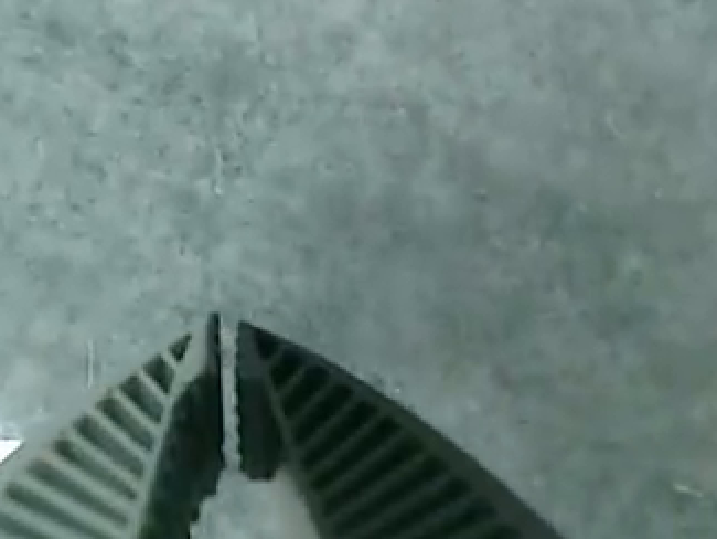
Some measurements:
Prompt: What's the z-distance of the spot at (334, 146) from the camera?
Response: 17.0cm.

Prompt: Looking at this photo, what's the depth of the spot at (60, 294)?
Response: 16.5cm.

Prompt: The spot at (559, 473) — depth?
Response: 17.8cm.

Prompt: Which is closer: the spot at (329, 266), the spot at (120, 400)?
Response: The spot at (120, 400).

